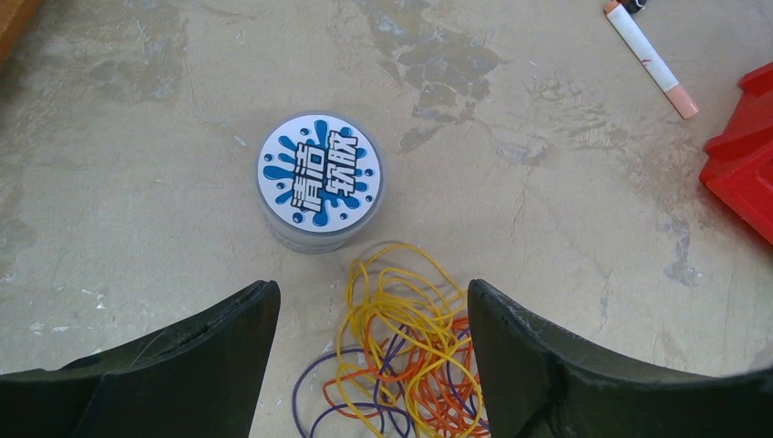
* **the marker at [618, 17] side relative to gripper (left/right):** right
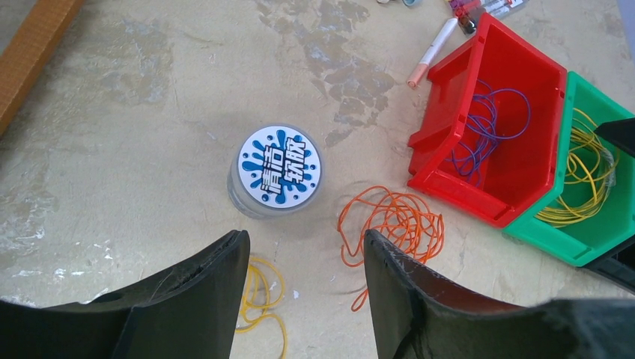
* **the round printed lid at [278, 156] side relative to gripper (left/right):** left
